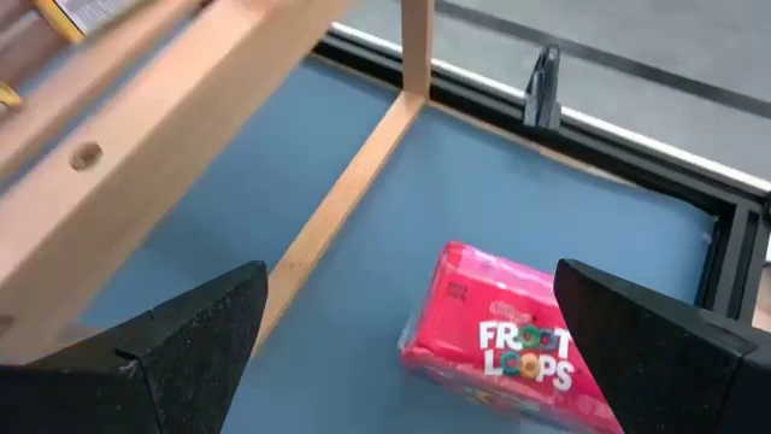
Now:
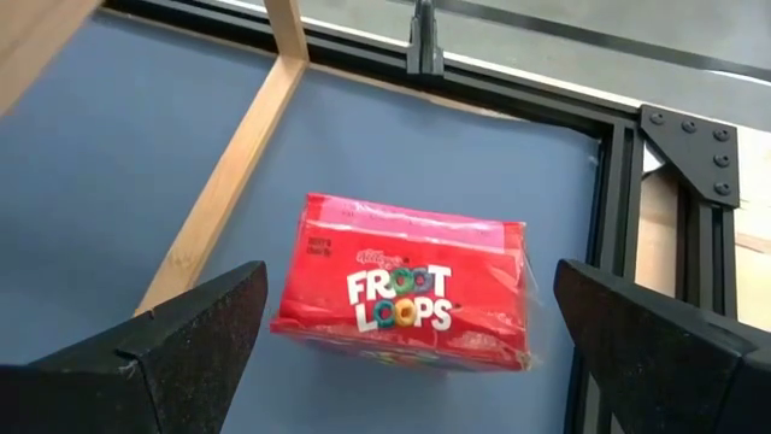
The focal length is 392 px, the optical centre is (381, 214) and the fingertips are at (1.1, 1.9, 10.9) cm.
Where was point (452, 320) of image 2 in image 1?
[572, 382]
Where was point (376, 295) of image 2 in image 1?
[504, 345]
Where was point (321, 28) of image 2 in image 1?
[445, 70]
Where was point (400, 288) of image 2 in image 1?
[527, 343]
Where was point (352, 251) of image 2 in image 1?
[486, 301]
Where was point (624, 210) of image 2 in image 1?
[738, 294]
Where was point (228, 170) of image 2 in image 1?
[344, 190]
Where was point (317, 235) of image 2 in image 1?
[455, 280]
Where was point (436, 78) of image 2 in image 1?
[550, 133]
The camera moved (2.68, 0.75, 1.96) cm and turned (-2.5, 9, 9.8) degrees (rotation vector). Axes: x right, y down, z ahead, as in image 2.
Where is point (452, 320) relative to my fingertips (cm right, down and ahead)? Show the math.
Match in image 1: (572, 382)
Lens distortion: small
Without the rotation = (572, 382) rotated by (2.5, -9, -9.8) degrees = (520, 325)
Disparity in x = 520 − 452 = 68 px
Pixels from centre = 520 − 381 = 139 px
Depth = (focal length × move right − pixels from centre × move ahead) / disparity = (392 × 2.68 − 139 × 1.96) / 68 = (1050.56 − 272.44) / 68 = 778.12 / 68 = 11.4 cm
Right of the camera = (x − centre x) × depth / focal length = (452 − 381) × 11.4 / 392 = 2.1 cm
Down from the camera = (y − centre y) × depth / focal length = (320 − 214) × 11.4 / 392 = 3.1 cm
Offset = (right, down, depth) − fingertips = (2.1, 3.1, 11.4) − (1.1, 1.9, 10.9) = (1.0, 1.2, 0.5) cm
Between the fingers? maybe
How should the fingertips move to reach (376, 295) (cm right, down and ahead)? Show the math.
Match in image 1: (504, 345)
Lens distortion: small
Without the rotation = (504, 345) rotated by (2.5, -9, -9.8) degrees = (456, 305)
Disparity in x = 456 − 376 = 80 px
Pixels from centre = 456 − 381 = 75 px
Depth = (focal length × move right − pixels from centre × move ahead) / disparity = (392 × 2.68 − 75 × 1.96) / 80 = (1050.56 − 147) / 80 = 903.56 / 80 = 11.3 cm
Right of the camera = (x − centre x) × depth / focal length = (376 − 381) × 11.3 / 392 = -0.1 cm
Down from the camera = (y − centre y) × depth / focal length = (295 − 214) × 11.3 / 392 = 2.3 cm
Offset = (right, down, depth) − fingertips = (-0.1, 2.3, 11.3) − (1.1, 1.9, 10.9) = (-1.2, 0.4, 0.4) cm
Between the fingers? yes
